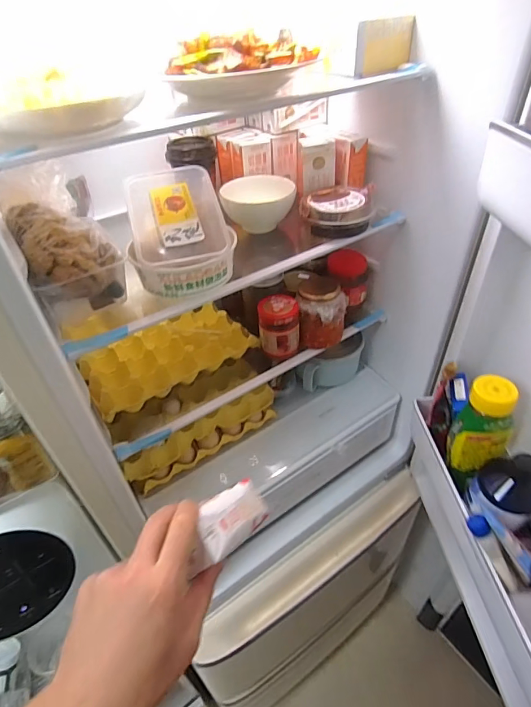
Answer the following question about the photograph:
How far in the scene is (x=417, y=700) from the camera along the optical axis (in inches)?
54.74

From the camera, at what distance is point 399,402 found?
91.3cm

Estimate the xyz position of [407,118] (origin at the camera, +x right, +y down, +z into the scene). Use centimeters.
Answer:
(20.6, -34.4, 61.1)

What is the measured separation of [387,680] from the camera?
1.462 meters

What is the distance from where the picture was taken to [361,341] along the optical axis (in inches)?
34.74

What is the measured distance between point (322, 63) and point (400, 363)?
0.546m

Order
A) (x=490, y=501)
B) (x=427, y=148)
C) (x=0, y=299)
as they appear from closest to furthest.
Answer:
(x=0, y=299) → (x=490, y=501) → (x=427, y=148)

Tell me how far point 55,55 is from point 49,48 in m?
0.010

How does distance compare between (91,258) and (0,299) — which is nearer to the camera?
(0,299)

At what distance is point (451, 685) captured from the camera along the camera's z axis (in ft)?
4.446

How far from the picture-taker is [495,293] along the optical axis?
581 millimetres

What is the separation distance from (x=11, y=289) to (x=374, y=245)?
637mm

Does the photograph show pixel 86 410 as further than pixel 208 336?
No

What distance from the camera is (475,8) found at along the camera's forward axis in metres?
0.489

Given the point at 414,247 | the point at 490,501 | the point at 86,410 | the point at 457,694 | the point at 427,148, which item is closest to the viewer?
the point at 86,410

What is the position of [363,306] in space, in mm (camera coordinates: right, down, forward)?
(200, -97, 849)

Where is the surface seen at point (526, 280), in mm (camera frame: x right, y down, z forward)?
(332, -94, 535)

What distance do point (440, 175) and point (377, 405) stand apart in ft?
1.525

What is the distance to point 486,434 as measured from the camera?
57.0cm

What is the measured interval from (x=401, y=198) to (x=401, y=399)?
42.1 cm

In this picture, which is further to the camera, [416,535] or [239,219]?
[416,535]

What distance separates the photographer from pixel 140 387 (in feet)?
2.158

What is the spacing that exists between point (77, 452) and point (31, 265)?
21.7 centimetres
